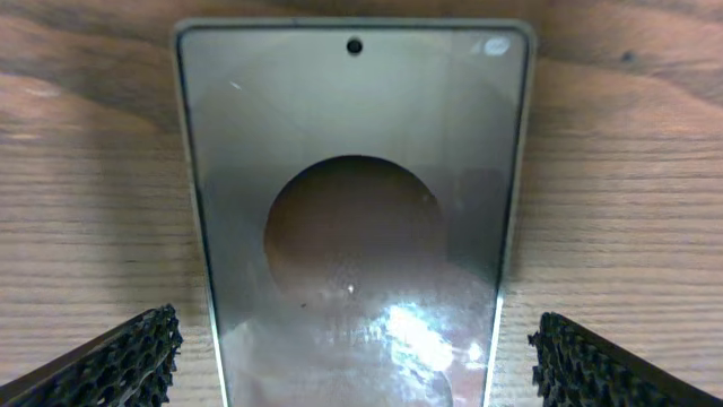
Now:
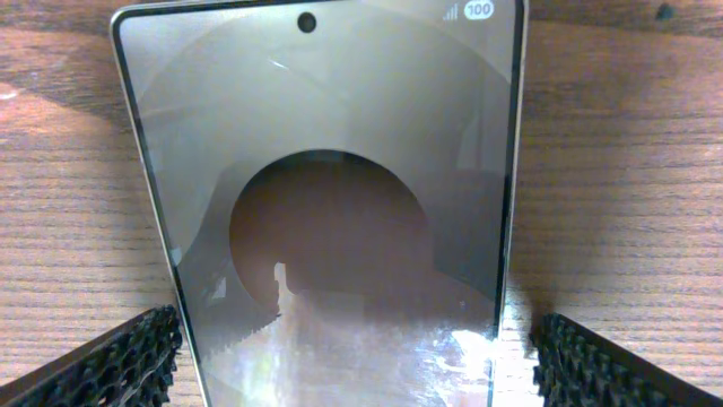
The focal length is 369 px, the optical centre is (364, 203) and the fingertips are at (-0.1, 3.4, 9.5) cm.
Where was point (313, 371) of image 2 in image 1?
[331, 357]
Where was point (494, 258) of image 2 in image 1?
[496, 253]
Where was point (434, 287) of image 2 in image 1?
[444, 278]
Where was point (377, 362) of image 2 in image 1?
[391, 346]
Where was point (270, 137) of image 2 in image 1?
[314, 142]
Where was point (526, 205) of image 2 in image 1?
[521, 208]
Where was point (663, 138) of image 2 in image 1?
[624, 155]
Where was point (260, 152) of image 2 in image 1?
[303, 155]
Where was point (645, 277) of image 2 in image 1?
[608, 269]
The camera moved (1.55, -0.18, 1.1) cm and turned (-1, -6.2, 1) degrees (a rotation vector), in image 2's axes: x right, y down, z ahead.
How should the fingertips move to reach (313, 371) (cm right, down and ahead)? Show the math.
Same point in image 1: (331, 357)
Lens distortion: small
Corrected for the turn = (331, 357) rotated by (1, 6.2, -1) degrees = (374, 349)
Disparity in x = 374 - 313 = 61 px
Pixels from centre = 374 - 364 = 10 px
Depth = (focal length × move right - pixels from centre × move ahead) / disparity = (369 × 1.55 - 10 × 1.1) / 61 = (571.95 - 11) / 61 = 560.95 / 61 = 9.2 cm
Right of the camera = (x - centre x) × depth / focal length = (313 - 364) × 9.2 / 369 = -1.3 cm
Down from the camera = (y - centre y) × depth / focal length = (371 - 203) × 9.2 / 369 = 4.2 cm
From the fingertips = (right, down, depth) - fingertips = (-1.3, 4.2, 9.2) - (-0.1, 3.4, 9.5) = (-1.2, 0.8, -0.3) cm
Would closing now pinch that exact spot? yes
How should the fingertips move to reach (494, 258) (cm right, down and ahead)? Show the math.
Same point in image 1: (496, 253)
Lens distortion: small
Corrected for the turn = (496, 253) rotated by (1, 6.2, -1) degrees = (544, 246)
Disparity in x = 544 - 494 = 50 px
Pixels from centre = 544 - 364 = 180 px
Depth = (focal length × move right - pixels from centre × move ahead) / disparity = (369 × 1.55 - 180 × 1.1) / 50 = (571.95 - 198) / 50 = 373.95 / 50 = 7.5 cm
Right of the camera = (x - centre x) × depth / focal length = (494 - 364) × 7.5 / 369 = 2.6 cm
Down from the camera = (y - centre y) × depth / focal length = (258 - 203) × 7.5 / 369 = 1.1 cm
From the fingertips = (right, down, depth) - fingertips = (2.6, 1.1, 7.5) - (-0.1, 3.4, 9.5) = (2.7, -2.3, -2.0) cm
Would closing now pinch that exact spot? no
